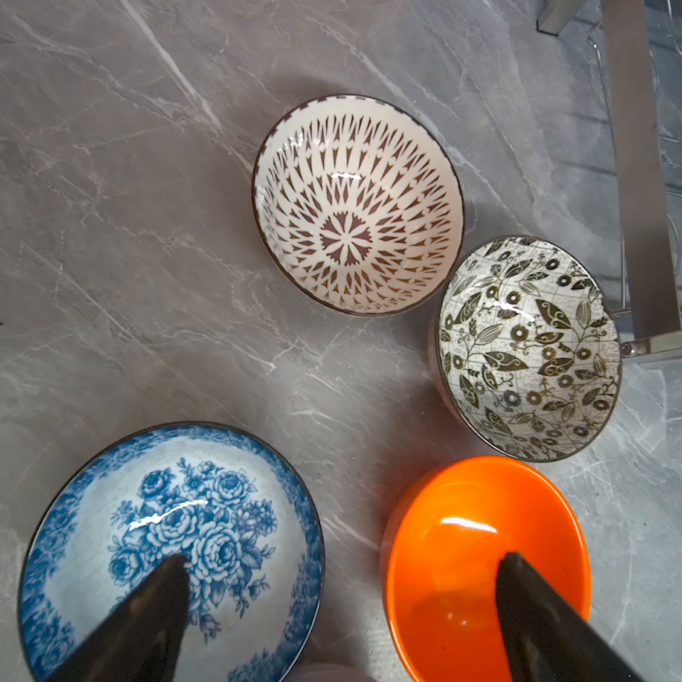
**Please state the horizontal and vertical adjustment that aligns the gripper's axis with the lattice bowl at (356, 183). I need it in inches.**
The in-plane displacement from the gripper axis to the lattice bowl at (356, 183) amounts to 0.3 in right and 2.3 in up.

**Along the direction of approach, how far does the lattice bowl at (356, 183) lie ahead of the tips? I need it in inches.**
8.1 in forward.

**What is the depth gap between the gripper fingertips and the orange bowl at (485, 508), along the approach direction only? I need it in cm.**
10.2 cm from the fingertips.

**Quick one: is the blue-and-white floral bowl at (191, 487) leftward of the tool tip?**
Yes.

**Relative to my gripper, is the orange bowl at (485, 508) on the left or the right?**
Confirmed: right.

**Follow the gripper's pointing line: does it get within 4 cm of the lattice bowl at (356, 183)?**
No.

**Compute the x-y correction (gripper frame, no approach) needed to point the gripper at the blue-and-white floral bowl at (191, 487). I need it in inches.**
It's 3.2 in left and 2.7 in down in the gripper's frame.

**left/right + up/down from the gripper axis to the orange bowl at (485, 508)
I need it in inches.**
To center the orange bowl at (485, 508) on the tool axis, the gripper moves 3.1 in right and 3.5 in down.

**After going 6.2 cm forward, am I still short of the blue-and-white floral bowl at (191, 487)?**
Yes.

